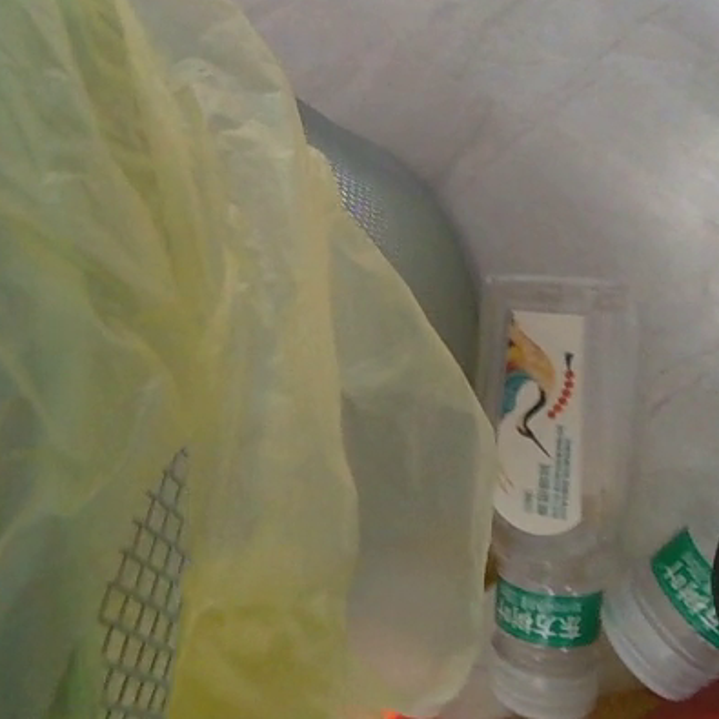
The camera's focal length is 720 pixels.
If a loop walks image rows from top to bottom, which of the printed label at (537, 428) or the green leaf label at (679, 568) does it hit first? -> the printed label
Would sliding the green leaf label at (679, 568) a little leftward in the image bring it nearer to the white-capped bottle at (559, 335)? -> yes
If the green leaf label at (679, 568) and the printed label at (537, 428) were packed into a tray keeping their left-to-right order from the photo, which end would the printed label at (537, 428) go in, left or right? -> left
